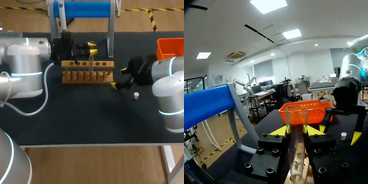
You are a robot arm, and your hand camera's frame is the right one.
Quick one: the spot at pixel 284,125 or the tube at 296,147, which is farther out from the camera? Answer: Looks like the spot at pixel 284,125.
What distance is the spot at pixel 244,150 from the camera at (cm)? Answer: Its depth is about 29.8 cm.
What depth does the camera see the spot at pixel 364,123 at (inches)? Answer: Maybe 9.4 in.
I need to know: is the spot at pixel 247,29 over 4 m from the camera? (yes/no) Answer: No
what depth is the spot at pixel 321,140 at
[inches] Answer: About 2.7 in.
